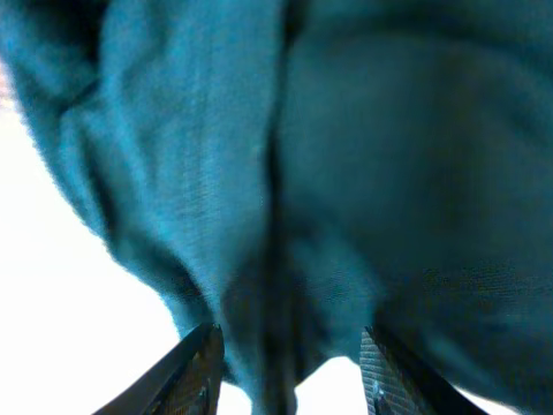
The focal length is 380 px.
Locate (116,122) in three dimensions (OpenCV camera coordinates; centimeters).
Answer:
(-6.3, -3.4, 15.1)

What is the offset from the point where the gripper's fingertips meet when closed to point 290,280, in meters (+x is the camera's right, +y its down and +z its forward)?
(0.002, -0.007, 0.047)

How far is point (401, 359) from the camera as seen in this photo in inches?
2.76

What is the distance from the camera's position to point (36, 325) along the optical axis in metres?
0.240

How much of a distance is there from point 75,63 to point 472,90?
14.9cm

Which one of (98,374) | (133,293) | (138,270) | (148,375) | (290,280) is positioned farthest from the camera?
(98,374)

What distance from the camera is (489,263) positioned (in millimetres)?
121

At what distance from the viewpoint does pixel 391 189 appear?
0.122 m

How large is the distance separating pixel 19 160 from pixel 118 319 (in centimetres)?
9.8

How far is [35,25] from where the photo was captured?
0.149 metres

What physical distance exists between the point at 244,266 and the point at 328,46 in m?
0.081

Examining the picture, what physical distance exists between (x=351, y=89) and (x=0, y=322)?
0.271 metres

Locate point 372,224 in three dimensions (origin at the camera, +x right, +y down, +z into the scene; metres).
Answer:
(0.033, 0.006, 0.127)

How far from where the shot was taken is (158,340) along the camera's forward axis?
0.208m

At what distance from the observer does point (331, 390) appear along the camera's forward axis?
18.1 centimetres

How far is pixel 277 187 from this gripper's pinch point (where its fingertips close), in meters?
0.056

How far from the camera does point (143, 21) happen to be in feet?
0.441

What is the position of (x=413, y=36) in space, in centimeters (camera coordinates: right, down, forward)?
(4.0, -5.0, 10.7)

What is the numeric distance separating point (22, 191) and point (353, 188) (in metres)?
0.175

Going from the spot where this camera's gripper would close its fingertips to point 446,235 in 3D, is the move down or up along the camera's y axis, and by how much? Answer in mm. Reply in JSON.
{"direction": "up", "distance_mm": 25}

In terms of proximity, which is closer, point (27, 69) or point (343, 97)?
point (343, 97)

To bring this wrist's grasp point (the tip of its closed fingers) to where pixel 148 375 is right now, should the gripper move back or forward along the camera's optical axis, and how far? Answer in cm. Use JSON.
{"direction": "back", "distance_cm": 3.0}

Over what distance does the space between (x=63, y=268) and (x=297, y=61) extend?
6.84 inches

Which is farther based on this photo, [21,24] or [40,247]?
[40,247]

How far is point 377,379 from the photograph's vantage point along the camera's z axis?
0.081 meters

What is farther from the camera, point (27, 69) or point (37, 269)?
point (37, 269)

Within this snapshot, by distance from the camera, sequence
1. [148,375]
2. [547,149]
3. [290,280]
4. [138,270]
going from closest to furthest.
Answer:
1. [148,375]
2. [547,149]
3. [290,280]
4. [138,270]
